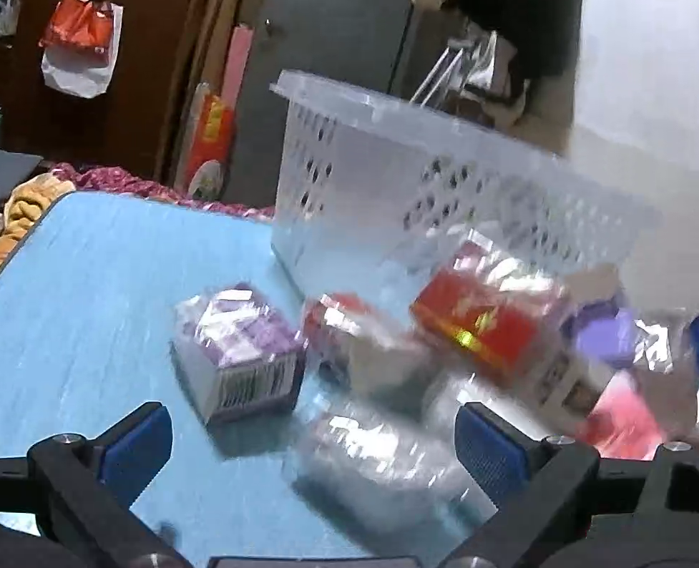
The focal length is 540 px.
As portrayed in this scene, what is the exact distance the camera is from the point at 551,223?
1.052 ft

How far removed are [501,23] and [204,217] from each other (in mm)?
1120

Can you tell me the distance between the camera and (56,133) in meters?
2.03

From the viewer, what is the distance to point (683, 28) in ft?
2.93

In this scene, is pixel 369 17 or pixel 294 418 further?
pixel 369 17

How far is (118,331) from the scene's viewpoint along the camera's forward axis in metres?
0.24

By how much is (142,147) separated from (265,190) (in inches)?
28.12

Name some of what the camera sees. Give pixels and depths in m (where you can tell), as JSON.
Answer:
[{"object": "clear perforated plastic basket", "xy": [426, 180]}, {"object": "grey door", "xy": [333, 17], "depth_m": 2.415}, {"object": "purple-and-white box", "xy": [239, 353], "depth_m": 0.193}, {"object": "red box", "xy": [478, 316]}, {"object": "blue table", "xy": [82, 310], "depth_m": 0.244}]

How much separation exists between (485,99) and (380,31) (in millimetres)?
1319

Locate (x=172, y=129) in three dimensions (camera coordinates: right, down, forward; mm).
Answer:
(-808, -716, 2282)

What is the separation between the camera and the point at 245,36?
239.1 cm

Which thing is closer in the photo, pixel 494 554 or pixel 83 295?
pixel 494 554

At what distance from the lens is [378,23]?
249.1cm

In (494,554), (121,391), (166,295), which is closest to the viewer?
(494,554)

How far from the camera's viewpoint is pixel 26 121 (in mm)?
1965

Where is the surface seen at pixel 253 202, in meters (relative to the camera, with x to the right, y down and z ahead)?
(-0.493, -0.420, 2.704)

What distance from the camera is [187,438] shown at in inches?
7.45

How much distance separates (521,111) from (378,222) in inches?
51.81
